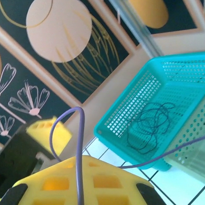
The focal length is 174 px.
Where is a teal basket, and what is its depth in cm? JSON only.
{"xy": [182, 77], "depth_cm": 55.9}
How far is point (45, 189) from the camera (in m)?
0.066
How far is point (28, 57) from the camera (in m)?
0.657
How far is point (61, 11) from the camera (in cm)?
64.7
